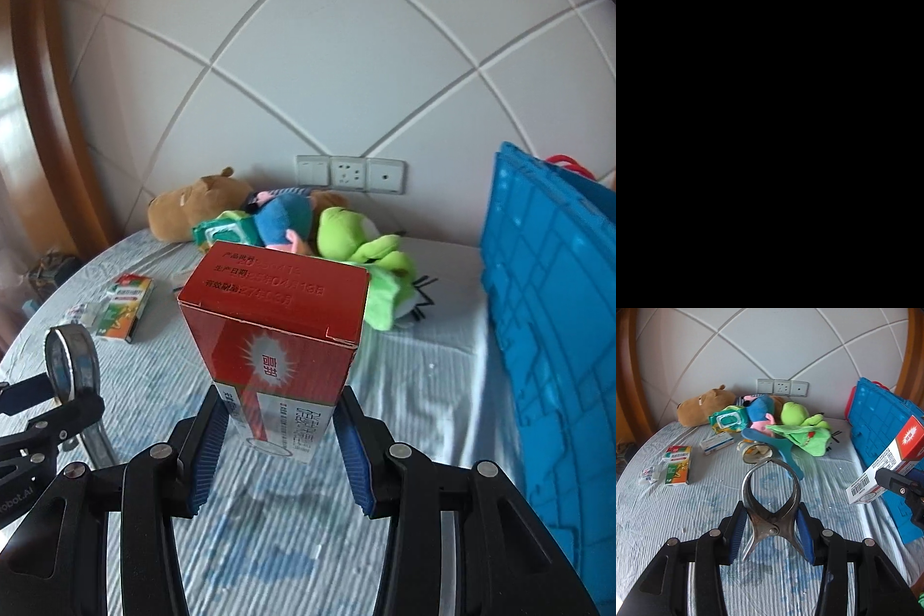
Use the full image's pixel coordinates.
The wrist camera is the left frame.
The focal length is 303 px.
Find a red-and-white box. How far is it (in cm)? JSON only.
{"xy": [282, 333], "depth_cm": 6.3}
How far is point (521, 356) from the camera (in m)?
0.271
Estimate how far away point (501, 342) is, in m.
0.356
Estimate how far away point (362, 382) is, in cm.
41.5
